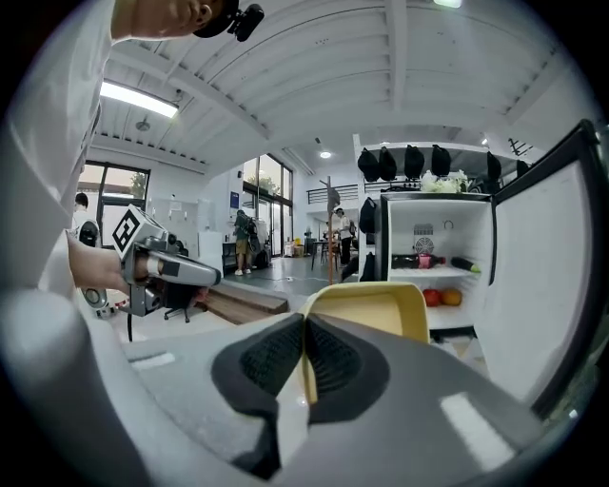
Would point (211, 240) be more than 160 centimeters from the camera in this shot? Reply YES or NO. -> YES.
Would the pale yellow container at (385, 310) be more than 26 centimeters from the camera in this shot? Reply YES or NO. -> NO.
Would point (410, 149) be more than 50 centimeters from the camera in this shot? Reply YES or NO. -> YES.
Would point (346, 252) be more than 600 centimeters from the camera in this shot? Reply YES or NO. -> NO.
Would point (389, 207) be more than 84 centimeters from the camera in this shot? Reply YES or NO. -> NO.
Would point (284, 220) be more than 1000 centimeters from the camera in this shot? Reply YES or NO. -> NO.
